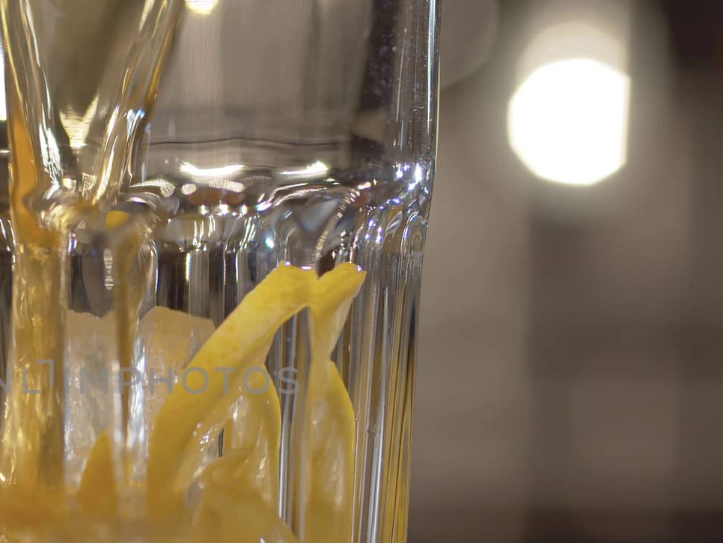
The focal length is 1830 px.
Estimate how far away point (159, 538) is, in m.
0.236
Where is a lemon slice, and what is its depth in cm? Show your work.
Pixel: (236, 359)
Endpoints: (147, 500), (346, 263)
Span in the image = √((346 - 147)² + (500 - 263)²) = 309 px
Actual span ≈ 4.0 cm
Distance = focal length · actual span / span in the image = 1830 · 4.0 / 309 = 23.7 cm
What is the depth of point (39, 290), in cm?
24.3
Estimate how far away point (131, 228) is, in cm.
24.0
